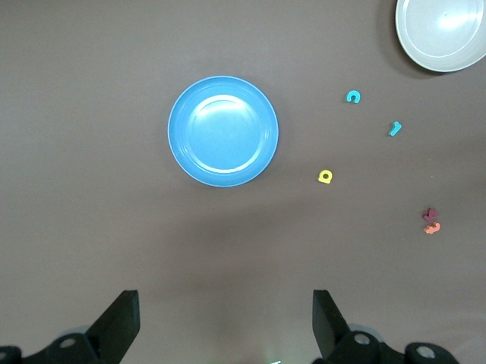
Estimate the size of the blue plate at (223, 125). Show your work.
Actual size ≈ 19.8 cm
Edge pixels: (223, 76), (223, 186)
Size in the image = 186 − 76 = 110 px
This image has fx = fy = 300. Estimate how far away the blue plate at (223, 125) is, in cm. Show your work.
Depth = focal length × actual size / size in the image = 300 × 19.8 / 110 = 54.0 cm
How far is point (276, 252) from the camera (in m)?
0.61
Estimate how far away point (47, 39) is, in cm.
50.2
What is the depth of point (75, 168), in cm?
55.3
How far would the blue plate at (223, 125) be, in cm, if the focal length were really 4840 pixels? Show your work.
Depth = focal length × actual size / size in the image = 4840 × 19.8 / 110 = 871.2 cm
